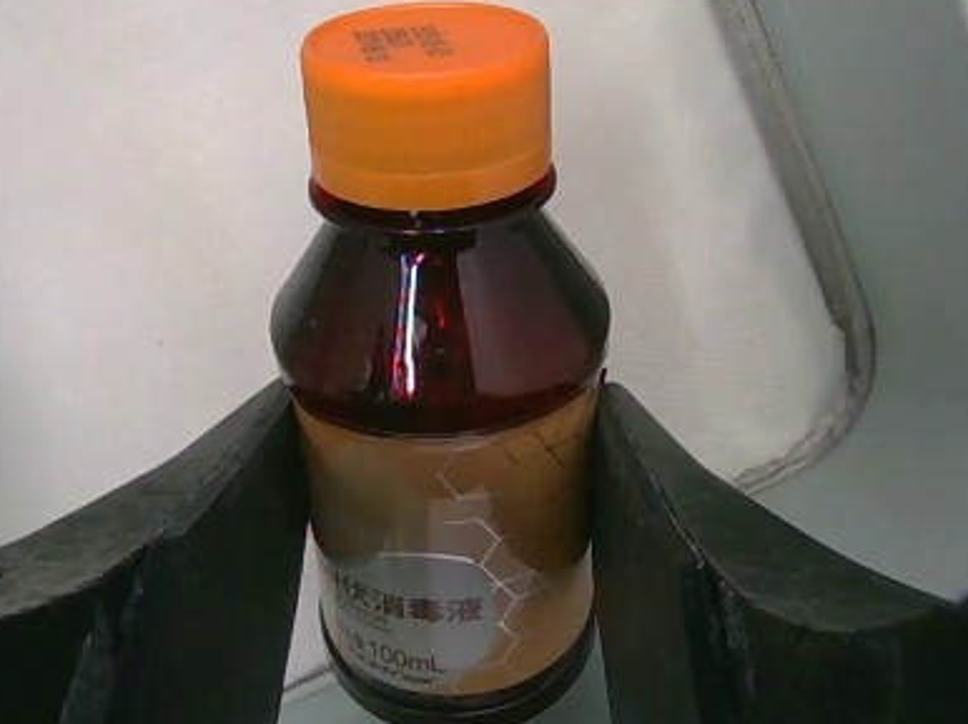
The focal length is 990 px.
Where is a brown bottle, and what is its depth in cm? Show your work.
Location: (440, 331)
Opposite edges: (282, 368), (600, 368)
Apparent span = 600 - 282 = 318 px
Physical span ≈ 3.9 cm
Depth = focal length * physical span / apparent span = 990 * 3.9 / 318 = 12.1 cm
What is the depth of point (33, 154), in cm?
19.5
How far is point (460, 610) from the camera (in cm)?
12.7
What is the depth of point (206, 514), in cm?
9.3
